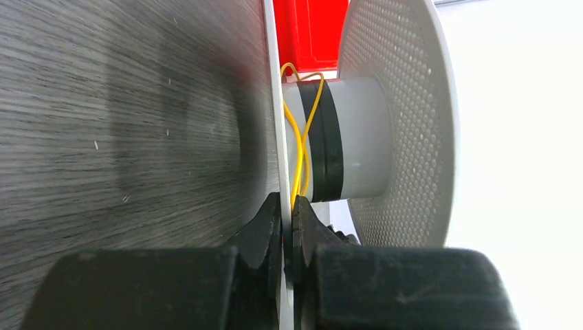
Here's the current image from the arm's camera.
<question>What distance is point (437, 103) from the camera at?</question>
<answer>~13.1 cm</answer>
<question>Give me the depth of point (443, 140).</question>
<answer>~12.7 cm</answer>
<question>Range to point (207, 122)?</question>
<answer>~19.3 cm</answer>
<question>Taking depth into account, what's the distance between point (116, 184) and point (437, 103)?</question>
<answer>~14.1 cm</answer>
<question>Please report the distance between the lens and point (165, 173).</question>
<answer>~14.9 cm</answer>
